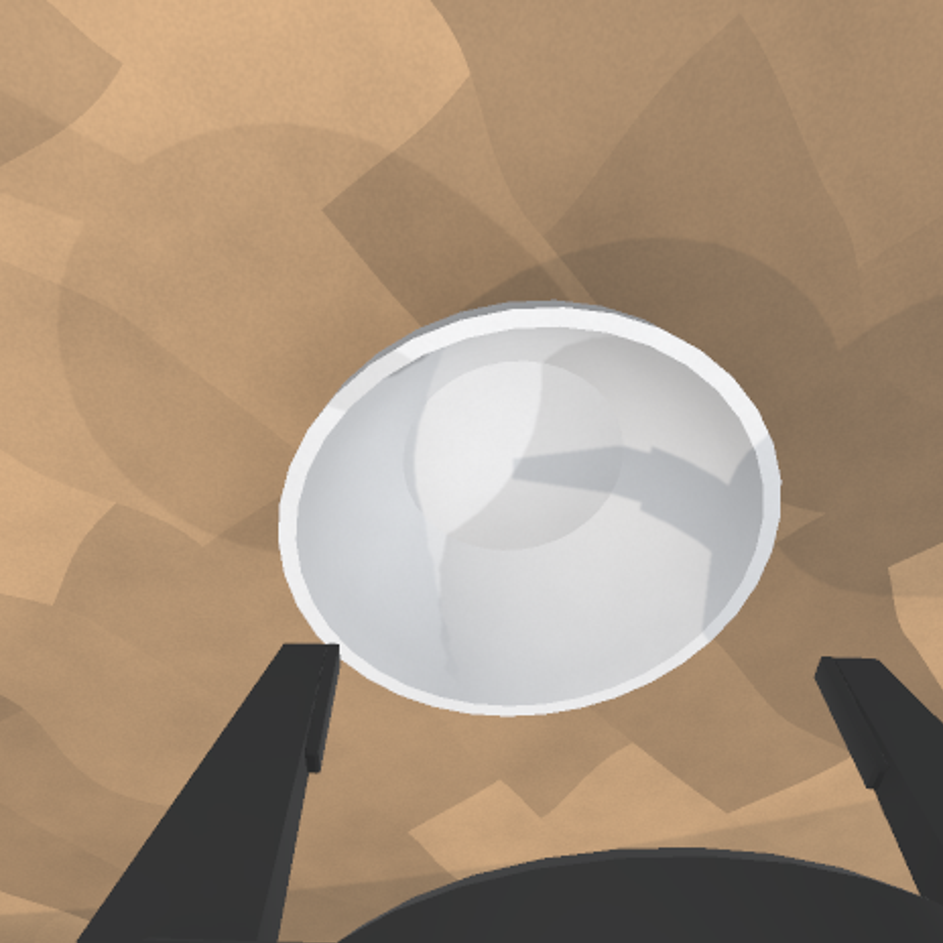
The bowl at (529, 509) — how far ahead of the fingertips along the approach axis? Reply in plain English.
Answer:
Along the tool axis, the bowl at (529, 509) sits beyond the tool tip by 0.055m.
The spot at pixel (358, 515) — how far ahead of the fingertips along the approach axis? Reply in plain English.
Answer:
Along the tool axis, the spot at pixel (358, 515) sits beyond the tool tip by 0.044m.
Is the pointing axis of your fingers within 0.02m of the spot at pixel (358, 515)? Write 1 for yes and 0 for no.
Answer:
0
